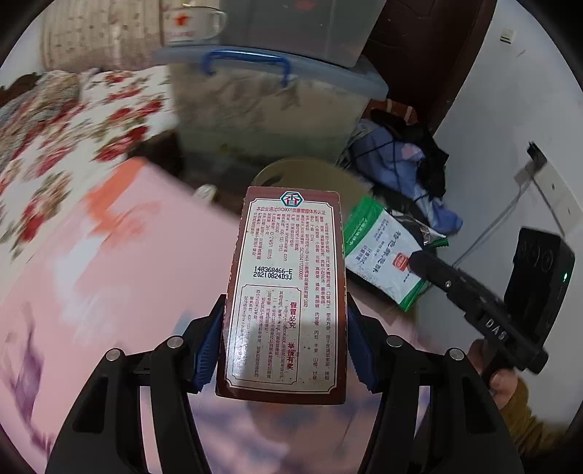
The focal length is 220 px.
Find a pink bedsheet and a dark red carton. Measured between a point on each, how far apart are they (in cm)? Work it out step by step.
Pink bedsheet: pixel (109, 274), depth ≈ 20.6 cm
Dark red carton: pixel (284, 292), depth ≈ 10.2 cm
Offset across the image ≈ 21.1 cm
Depth offset = 20.6 - 10.2 = 10.4 cm
Straight-line distance = √(offset across the image² + depth offset²) = √(21.1² + 10.4²) = 23.5 cm
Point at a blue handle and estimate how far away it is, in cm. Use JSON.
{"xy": [247, 56], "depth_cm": 24.8}
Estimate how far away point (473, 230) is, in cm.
55.9
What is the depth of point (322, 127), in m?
0.374
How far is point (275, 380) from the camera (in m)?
0.082
